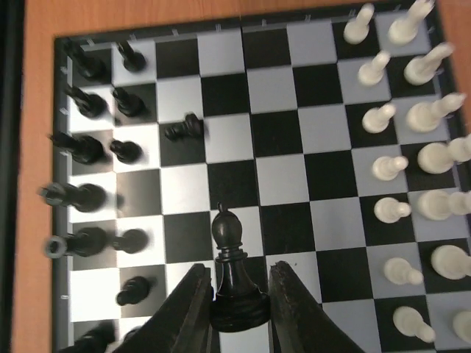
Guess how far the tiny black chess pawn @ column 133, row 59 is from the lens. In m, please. It's roughly 0.195 metres from the lens.
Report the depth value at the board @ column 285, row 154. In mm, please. The depth is 191 millimetres.
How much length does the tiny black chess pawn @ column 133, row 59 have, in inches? Around 0.8 inches long.
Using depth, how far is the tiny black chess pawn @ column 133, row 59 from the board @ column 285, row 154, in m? Looks like 0.122 metres.
